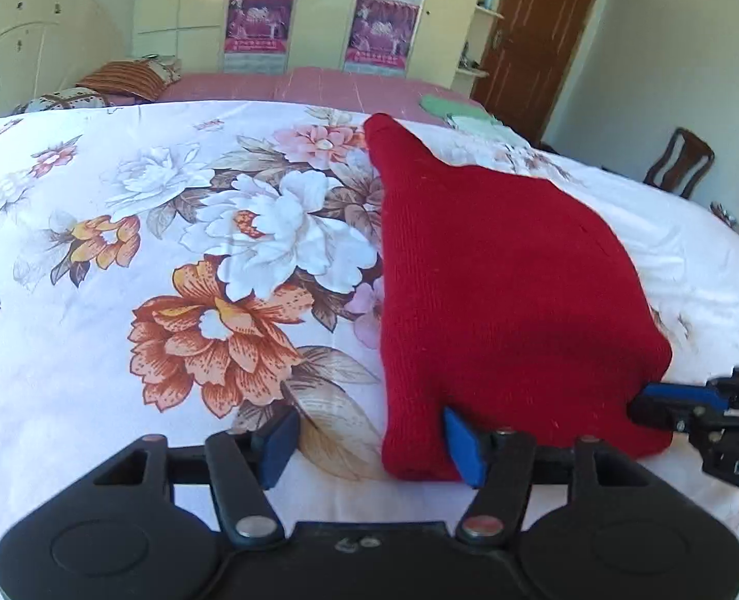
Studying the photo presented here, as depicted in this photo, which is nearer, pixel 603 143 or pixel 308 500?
pixel 308 500

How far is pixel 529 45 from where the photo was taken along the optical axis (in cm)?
238.3

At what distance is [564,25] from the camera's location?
224.6 centimetres

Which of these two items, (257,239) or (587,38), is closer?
(257,239)

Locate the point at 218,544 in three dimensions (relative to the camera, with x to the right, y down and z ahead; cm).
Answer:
(-2.6, 4.1, 5.2)

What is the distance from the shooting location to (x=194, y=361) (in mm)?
162

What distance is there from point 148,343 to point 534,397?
179mm

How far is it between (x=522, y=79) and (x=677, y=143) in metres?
1.393

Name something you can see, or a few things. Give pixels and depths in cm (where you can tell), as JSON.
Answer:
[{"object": "floral bedsheet", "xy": [149, 265], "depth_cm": 19.8}, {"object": "pink cover", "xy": [304, 85], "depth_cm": 135.6}, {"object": "wooden chair", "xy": [680, 162], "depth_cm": 168.6}, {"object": "brown door", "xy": [531, 49], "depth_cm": 241.0}, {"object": "red knitted garment", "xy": [495, 296]}]

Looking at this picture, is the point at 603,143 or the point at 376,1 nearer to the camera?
the point at 376,1

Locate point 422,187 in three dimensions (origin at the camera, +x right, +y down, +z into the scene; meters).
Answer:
(0.031, -0.066, 0.217)

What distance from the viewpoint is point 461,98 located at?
167.1cm

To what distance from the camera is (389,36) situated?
1.943 m

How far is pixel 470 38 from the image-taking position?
228.8 cm

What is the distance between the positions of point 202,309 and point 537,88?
3.438 meters

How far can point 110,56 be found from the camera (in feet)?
4.384

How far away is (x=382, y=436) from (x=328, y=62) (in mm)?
2410

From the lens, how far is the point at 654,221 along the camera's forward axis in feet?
1.350
